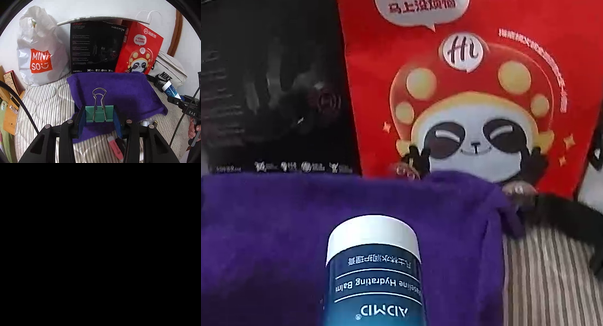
Operator: How far is point 316,86 from me, looking through this camera? A rough figure will do.
Robot: ~33 cm
Operator: What's the distance to point 211,265 from the camera position? A rough figure will do.
Robot: ~28 cm
Operator: What distance separates point 389,184 from point 316,86? A rough figure will do.
Robot: ~12 cm
Operator: Which of these is closer to the viewer: point 387,6 or point 424,207?
Robot: Point 387,6
